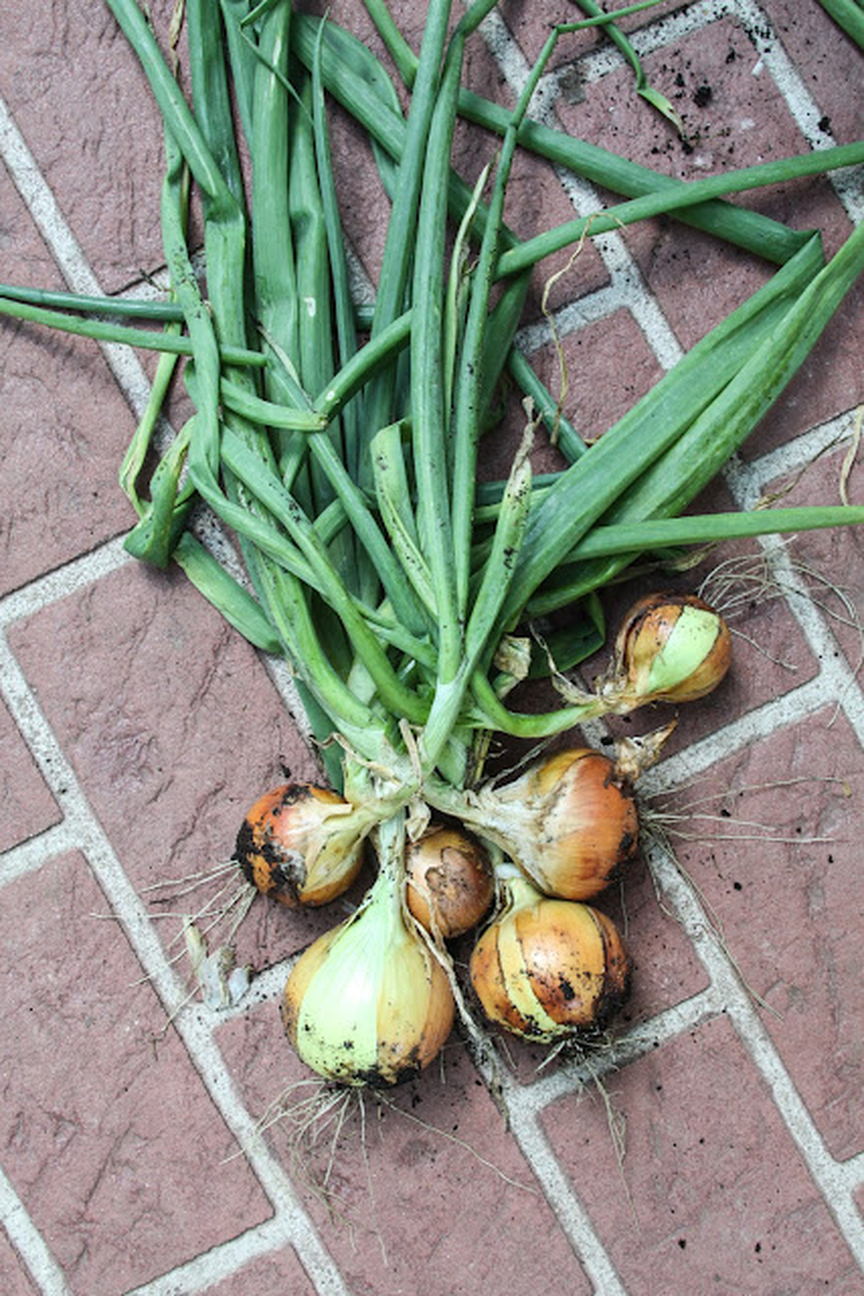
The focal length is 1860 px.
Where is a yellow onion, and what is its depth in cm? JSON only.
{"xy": [369, 995], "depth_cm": 81.1}
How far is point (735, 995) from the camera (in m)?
0.879
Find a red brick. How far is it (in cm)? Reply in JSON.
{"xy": [166, 732], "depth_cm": 88.5}
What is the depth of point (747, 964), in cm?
87.8
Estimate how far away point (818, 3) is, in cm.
87.5
